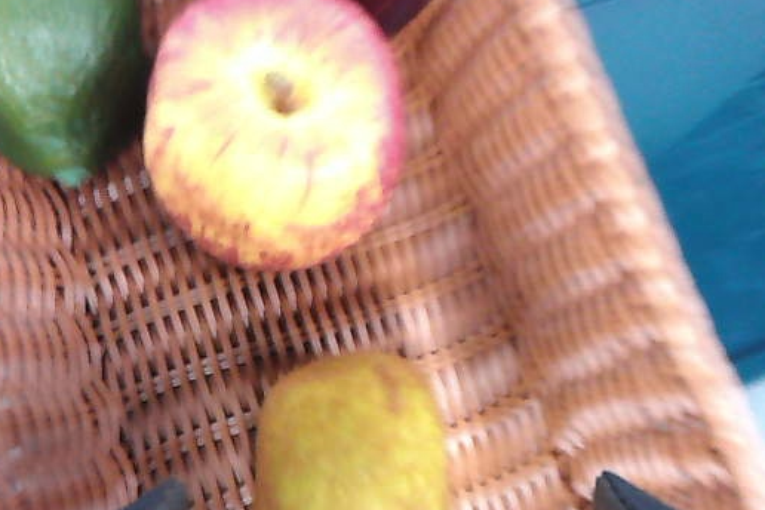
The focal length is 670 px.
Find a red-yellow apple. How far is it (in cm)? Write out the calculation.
Pixel: (276, 116)
Edge pixels: (146, 123), (402, 123)
Size in pixels = 402 - 146 = 256 px
Real size: about 6.4 cm
Depth = focal length * real size / size in pixels = 670 * 6.4 / 256 = 16.8 cm
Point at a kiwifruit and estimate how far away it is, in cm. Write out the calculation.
Pixel: (350, 479)
Edge pixels: (253, 497), (451, 480)
Size in pixels = sqrt((451 - 253)^2 + (497 - 480)^2) = 199 px
Real size: about 5.2 cm
Depth = focal length * real size / size in pixels = 670 * 5.2 / 199 = 17.5 cm
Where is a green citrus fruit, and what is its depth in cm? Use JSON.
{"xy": [36, 67], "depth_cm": 17.9}
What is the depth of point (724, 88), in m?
0.26
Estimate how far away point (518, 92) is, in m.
0.20
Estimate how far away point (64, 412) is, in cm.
19.2
